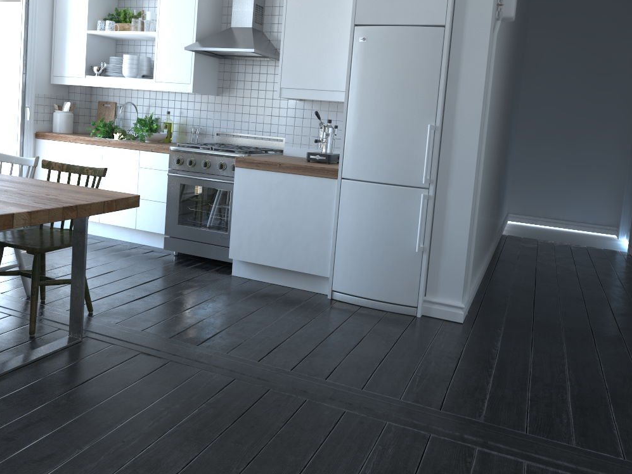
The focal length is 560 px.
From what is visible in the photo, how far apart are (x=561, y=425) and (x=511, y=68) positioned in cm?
392

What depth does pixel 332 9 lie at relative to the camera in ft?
12.5

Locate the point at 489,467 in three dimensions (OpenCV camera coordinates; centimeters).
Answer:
(61, 81, 209)

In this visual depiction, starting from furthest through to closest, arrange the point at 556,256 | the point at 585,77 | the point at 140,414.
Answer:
the point at 585,77 → the point at 556,256 → the point at 140,414

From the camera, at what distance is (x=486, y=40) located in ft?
10.6

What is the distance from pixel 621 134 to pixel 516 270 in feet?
11.6

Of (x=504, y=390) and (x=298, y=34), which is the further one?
(x=298, y=34)

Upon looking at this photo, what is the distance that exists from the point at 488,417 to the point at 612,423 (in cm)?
54

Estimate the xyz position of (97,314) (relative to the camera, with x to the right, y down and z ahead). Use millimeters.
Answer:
(-1224, 429, 3192)

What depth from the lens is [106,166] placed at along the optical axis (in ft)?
15.7

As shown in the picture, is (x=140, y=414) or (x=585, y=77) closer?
(x=140, y=414)

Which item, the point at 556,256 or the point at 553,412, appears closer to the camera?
the point at 553,412

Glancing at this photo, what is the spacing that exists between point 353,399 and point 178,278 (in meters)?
1.92

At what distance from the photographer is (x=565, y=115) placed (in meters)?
7.46

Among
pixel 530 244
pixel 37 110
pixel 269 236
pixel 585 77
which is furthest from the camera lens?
pixel 585 77

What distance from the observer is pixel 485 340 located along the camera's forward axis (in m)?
3.31

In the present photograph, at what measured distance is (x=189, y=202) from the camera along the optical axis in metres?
4.35

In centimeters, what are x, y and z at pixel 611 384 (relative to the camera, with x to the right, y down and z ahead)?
(145, 72, 286)

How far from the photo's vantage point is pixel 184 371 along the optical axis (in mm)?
2614

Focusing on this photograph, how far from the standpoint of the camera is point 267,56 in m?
4.29

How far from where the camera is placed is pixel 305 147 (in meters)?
4.46

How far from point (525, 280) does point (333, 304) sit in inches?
75.8

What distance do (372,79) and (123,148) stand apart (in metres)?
2.45
